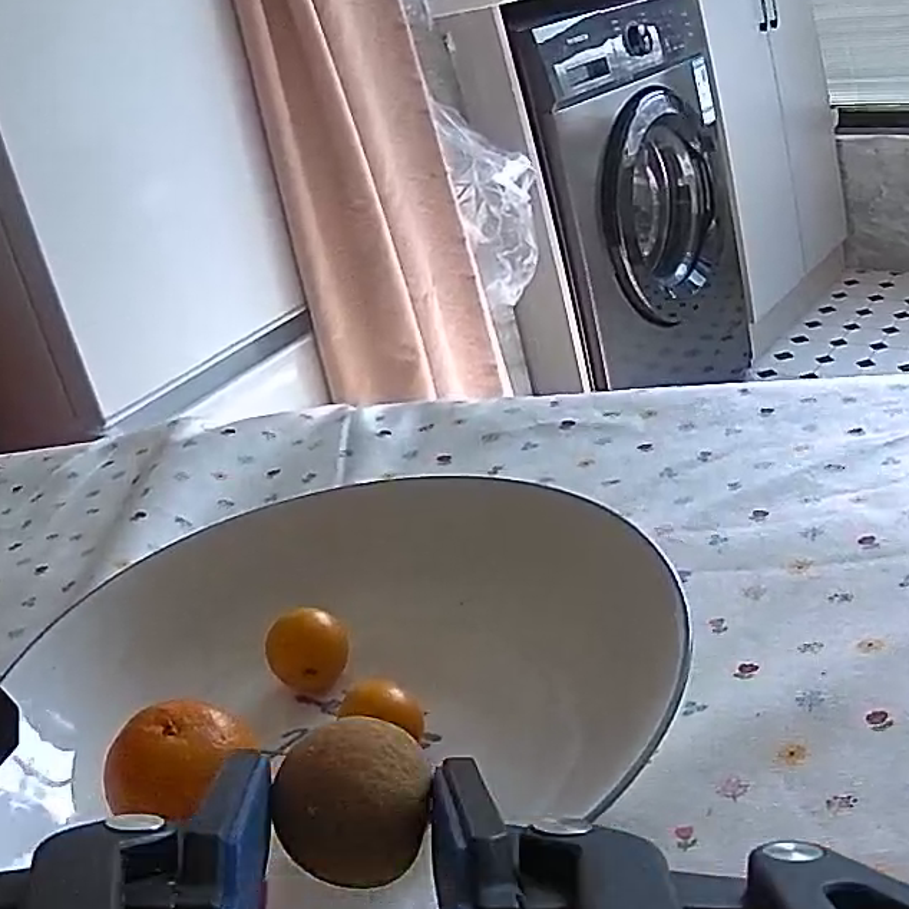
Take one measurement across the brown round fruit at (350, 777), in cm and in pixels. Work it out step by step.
Real size ≈ 2.1 cm
Edges: (350, 717), (350, 886)
Size in pixels = 886 - 717 = 169 px
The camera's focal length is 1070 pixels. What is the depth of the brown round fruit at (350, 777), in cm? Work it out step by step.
Depth = focal length × real size / size in pixels = 1070 × 2.1 / 169 = 13.3 cm
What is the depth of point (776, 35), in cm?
210.6
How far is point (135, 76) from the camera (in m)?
1.08
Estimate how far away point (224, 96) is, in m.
1.17
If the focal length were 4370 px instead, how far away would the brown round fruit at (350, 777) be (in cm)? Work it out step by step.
Depth = focal length × real size / size in pixels = 4370 × 2.1 / 169 = 54.3 cm
